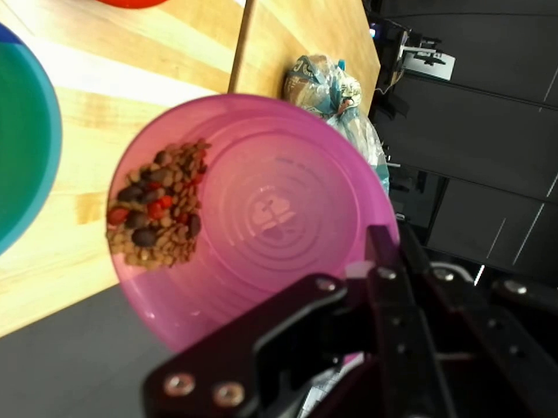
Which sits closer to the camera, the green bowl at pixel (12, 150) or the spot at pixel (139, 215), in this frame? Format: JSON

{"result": "spot at pixel (139, 215)"}

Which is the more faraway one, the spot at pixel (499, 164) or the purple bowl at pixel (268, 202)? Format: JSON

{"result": "spot at pixel (499, 164)"}

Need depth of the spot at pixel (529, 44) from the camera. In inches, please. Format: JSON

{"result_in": 173.6}

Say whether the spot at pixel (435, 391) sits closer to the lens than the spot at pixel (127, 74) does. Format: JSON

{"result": true}

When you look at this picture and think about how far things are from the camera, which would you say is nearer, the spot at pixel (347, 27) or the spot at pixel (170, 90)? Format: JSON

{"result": "spot at pixel (170, 90)"}

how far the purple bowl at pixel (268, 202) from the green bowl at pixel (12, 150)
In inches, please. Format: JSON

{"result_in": 5.6}

